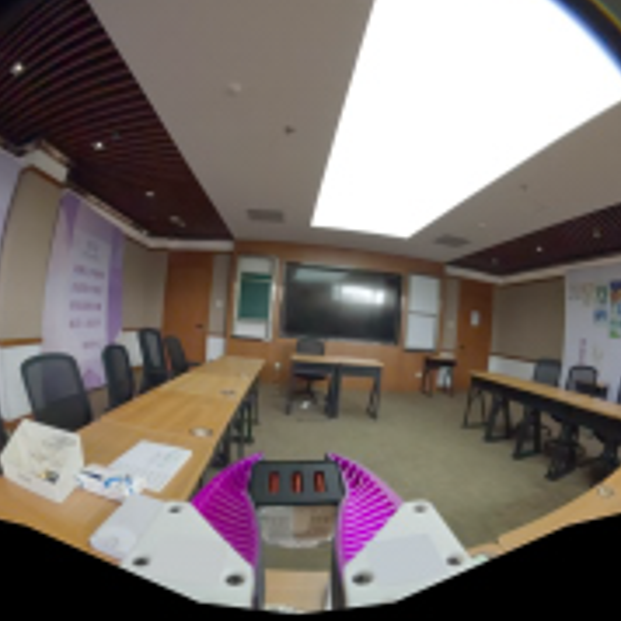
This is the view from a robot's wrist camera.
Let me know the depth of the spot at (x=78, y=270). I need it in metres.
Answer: 2.919 metres
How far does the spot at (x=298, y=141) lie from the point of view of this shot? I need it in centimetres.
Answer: 227.5 centimetres
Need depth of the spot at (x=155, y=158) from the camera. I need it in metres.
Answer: 2.408 metres
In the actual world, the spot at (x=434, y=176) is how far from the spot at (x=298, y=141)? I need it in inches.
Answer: 50.2 inches
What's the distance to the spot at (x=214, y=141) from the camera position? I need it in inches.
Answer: 87.8 inches
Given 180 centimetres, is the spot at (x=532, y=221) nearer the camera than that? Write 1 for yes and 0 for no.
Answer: 0
